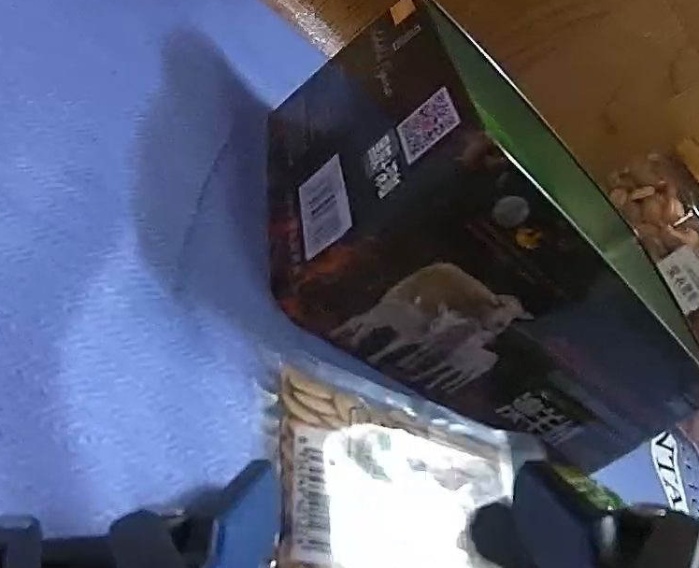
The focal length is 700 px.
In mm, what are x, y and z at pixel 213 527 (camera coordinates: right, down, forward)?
(-22, 37, 102)

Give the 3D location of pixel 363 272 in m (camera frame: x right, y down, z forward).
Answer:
(0.004, -0.003, 0.201)

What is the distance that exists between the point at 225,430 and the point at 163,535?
68 mm

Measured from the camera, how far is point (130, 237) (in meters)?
0.17

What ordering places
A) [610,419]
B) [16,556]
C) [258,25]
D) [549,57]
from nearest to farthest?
[16,556] → [610,419] → [258,25] → [549,57]

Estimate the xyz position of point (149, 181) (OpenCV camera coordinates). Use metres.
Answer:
(-0.056, -0.029, 0.187)

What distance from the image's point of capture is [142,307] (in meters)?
0.16

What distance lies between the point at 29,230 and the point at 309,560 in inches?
3.79

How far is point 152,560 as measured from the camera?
8.3cm

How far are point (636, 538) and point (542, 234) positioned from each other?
115 mm

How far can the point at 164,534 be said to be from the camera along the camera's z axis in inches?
3.63

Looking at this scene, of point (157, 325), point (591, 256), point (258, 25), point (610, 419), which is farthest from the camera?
point (258, 25)

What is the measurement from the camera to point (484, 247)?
199 mm

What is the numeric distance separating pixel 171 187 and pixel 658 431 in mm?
237

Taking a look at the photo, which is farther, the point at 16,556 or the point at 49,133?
the point at 49,133

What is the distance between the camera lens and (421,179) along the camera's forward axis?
18.8cm

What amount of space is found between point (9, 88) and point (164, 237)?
5.9 centimetres

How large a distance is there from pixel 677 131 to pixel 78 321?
442mm

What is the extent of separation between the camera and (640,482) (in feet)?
1.28

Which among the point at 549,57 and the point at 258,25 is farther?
the point at 549,57

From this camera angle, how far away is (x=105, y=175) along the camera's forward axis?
0.573 ft

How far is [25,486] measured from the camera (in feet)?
0.37

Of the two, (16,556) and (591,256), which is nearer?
(16,556)
